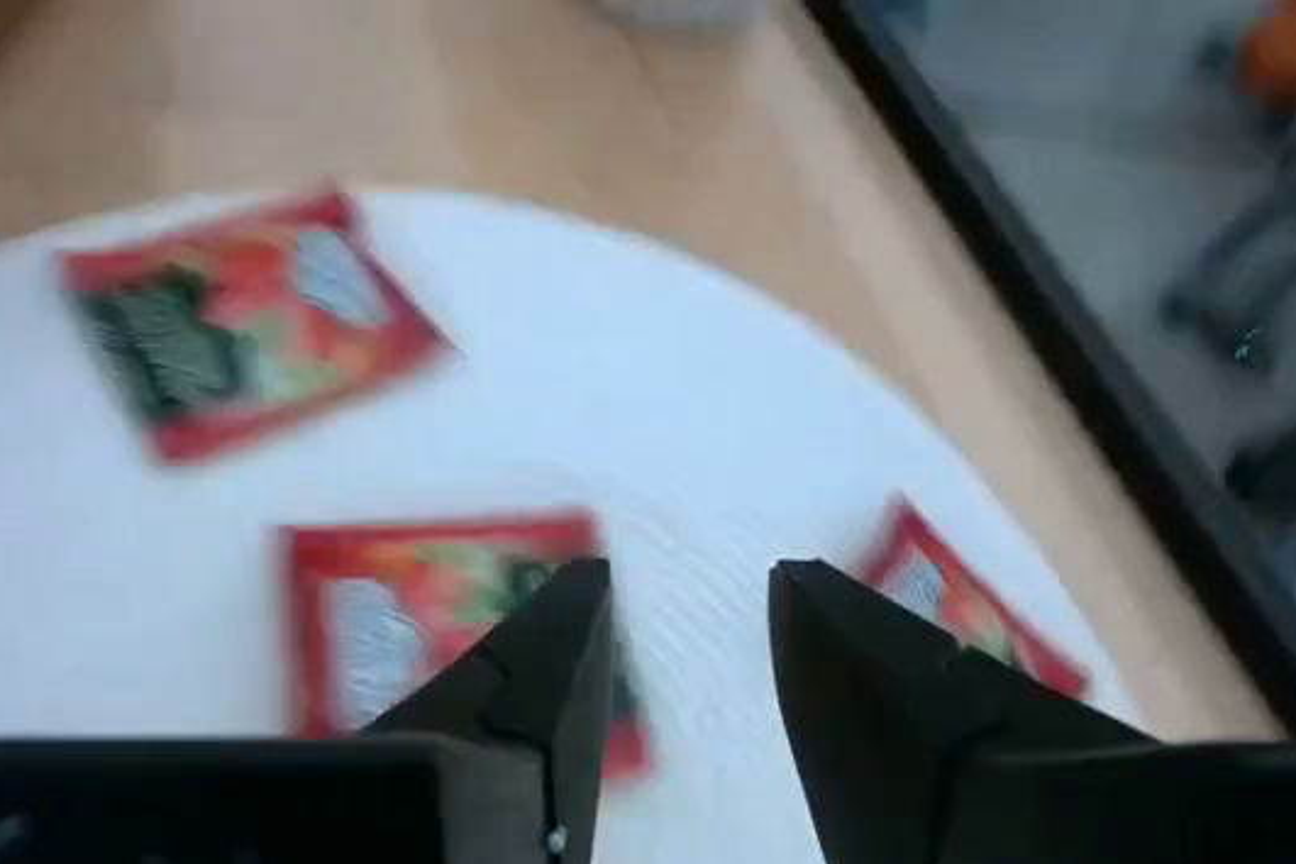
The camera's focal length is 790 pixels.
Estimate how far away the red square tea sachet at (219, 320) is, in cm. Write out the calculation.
Physical span ~ 7.3 cm
Opposite edges: (109, 365), (375, 259)
Apparent span = sqrt((375 - 109)**2 + (365 - 259)**2) = 286 px
Distance = focal length * physical span / apparent span = 790 * 7.3 / 286 = 20.2 cm
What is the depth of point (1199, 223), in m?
2.33
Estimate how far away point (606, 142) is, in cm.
29.6
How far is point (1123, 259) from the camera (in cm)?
206.1
